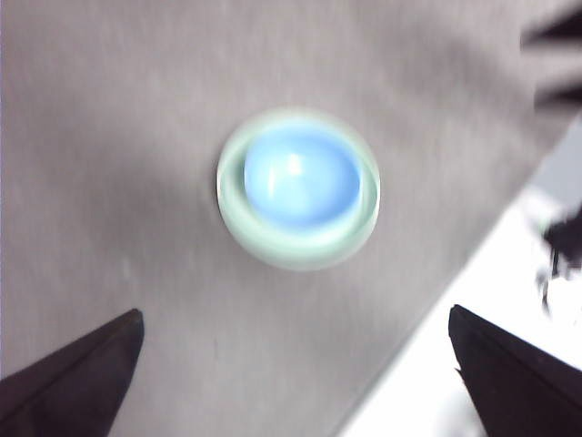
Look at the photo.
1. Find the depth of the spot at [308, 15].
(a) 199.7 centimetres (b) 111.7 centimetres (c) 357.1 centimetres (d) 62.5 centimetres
d
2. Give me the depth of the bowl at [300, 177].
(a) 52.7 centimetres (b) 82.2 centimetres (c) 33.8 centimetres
a
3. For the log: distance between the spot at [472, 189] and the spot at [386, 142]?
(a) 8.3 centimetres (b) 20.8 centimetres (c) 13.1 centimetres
c
